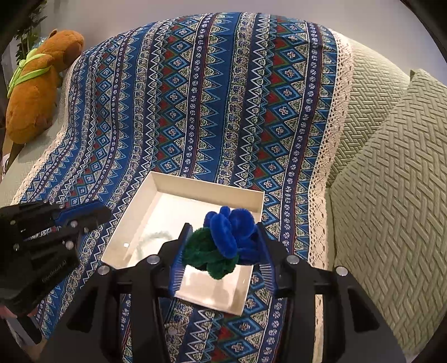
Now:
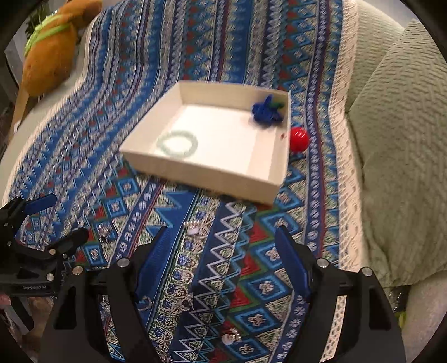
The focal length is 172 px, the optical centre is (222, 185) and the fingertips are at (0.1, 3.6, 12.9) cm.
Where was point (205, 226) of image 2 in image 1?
[182, 327]
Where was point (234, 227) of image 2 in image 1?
[205, 329]
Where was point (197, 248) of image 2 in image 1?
[177, 342]
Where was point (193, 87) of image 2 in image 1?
[166, 178]
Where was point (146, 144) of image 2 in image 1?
[124, 245]
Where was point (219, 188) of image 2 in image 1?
[191, 302]
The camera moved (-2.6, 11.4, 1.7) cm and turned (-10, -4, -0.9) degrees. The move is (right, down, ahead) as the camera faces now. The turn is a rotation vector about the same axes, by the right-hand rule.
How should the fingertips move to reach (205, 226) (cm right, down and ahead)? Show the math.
Match in image 1: (182, 327)
Lens distortion: too large to triangulate
Estimated depth ≈ 18.7 cm
Right of the camera ≈ -1.8 cm
Down from the camera ≈ 4.6 cm
Offset = (right, down, depth) − fingertips = (-1.8, 4.6, 18.7) − (0.1, 3.6, 12.9) = (-1.9, 1.0, 5.8) cm
Between the fingers? no
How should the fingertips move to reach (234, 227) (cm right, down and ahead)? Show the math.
Match in image 1: (205, 329)
Lens distortion: too large to triangulate
Estimated depth ≈ 18.5 cm
Right of the camera = (x − centre x) × depth ÷ focal length = (234 − 222) × 18.5 ÷ 172 = 1.3 cm
Down from the camera = (y − centre y) × depth ÷ focal length = (227 − 185) × 18.5 ÷ 172 = 4.5 cm
Offset = (right, down, depth) − fingertips = (1.3, 4.5, 18.5) − (0.1, 3.6, 12.9) = (1.2, 0.9, 5.6) cm
Between the fingers? no
